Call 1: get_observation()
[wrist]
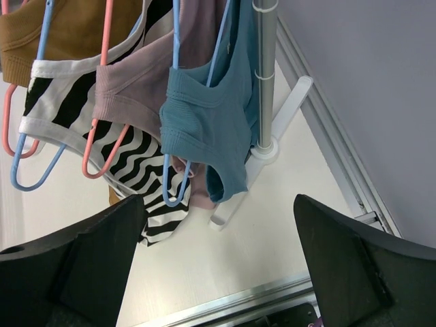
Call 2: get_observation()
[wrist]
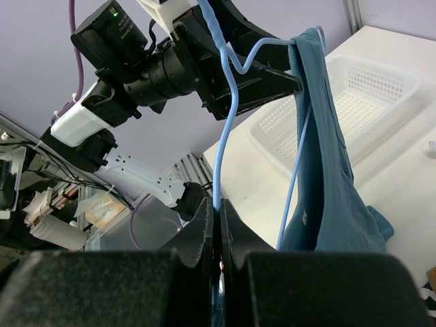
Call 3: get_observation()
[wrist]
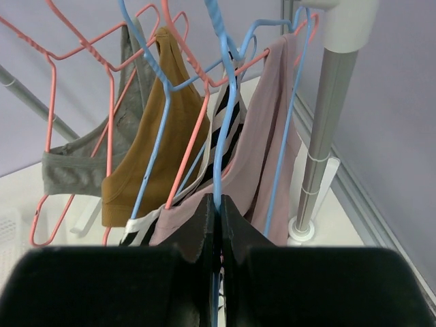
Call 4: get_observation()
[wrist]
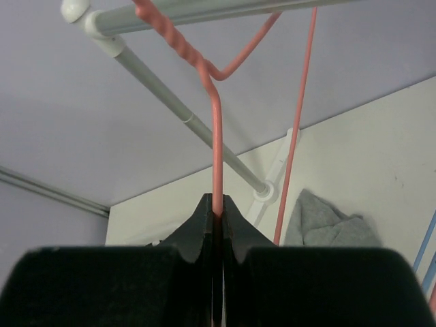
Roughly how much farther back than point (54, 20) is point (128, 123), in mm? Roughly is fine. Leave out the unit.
211
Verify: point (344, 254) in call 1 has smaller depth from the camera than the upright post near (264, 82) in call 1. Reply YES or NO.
YES
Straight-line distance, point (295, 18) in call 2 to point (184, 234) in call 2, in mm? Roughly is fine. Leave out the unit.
936
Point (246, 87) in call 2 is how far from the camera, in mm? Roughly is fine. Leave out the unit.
248
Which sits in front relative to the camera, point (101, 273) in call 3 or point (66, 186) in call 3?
point (101, 273) in call 3
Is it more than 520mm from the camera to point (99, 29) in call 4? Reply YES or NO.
NO
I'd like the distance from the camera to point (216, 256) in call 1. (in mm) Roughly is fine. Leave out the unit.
495
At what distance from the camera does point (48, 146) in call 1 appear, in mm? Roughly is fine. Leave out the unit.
620
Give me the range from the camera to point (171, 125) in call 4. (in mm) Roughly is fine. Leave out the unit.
652
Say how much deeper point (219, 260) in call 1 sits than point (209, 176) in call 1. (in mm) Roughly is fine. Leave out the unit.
139
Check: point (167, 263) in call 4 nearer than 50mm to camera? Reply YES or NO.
YES
